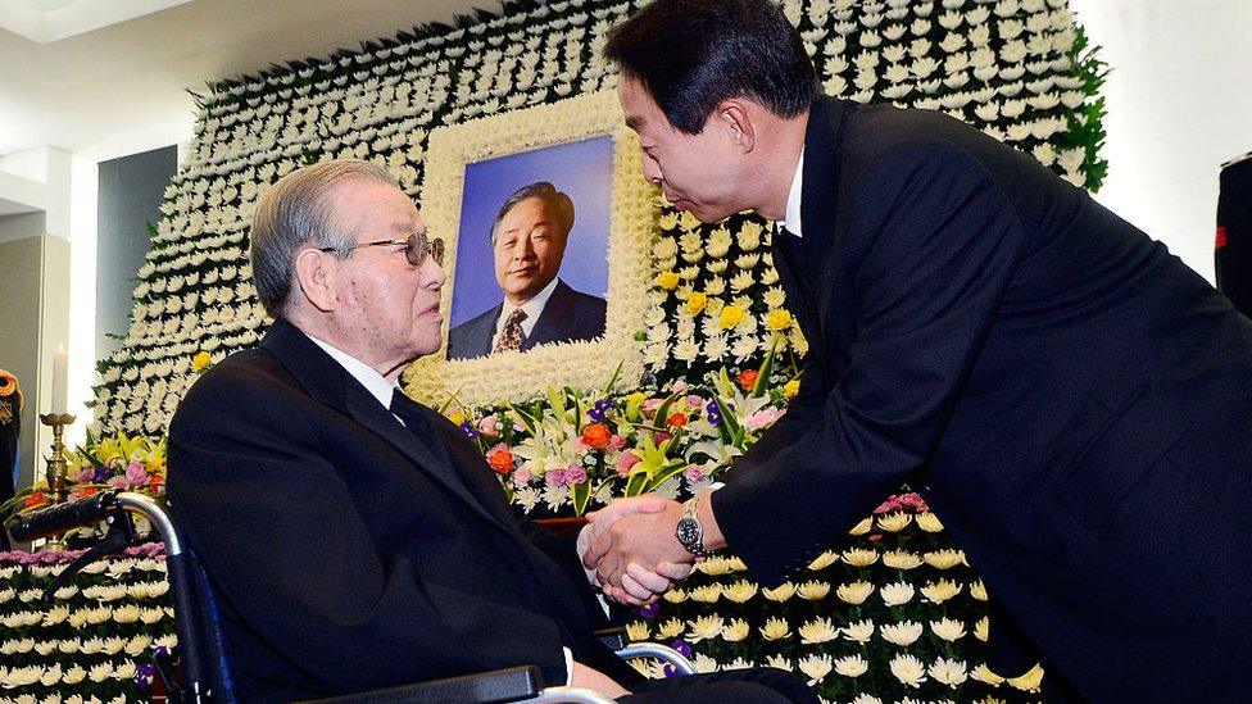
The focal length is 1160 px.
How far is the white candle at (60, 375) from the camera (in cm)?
564.5
